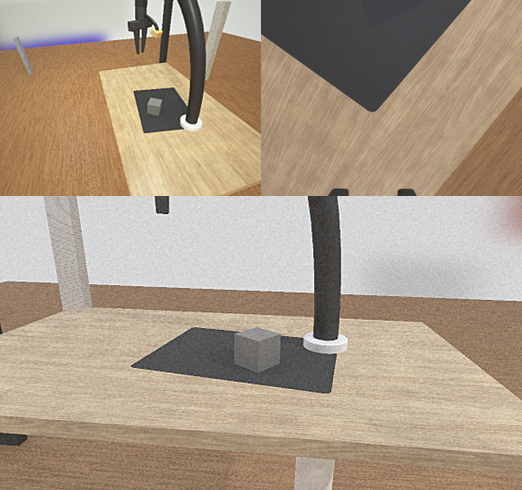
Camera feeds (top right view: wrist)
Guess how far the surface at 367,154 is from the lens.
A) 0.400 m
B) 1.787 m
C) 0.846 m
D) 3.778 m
A)

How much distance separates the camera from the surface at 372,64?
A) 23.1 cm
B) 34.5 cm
B)

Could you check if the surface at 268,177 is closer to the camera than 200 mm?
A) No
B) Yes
A)

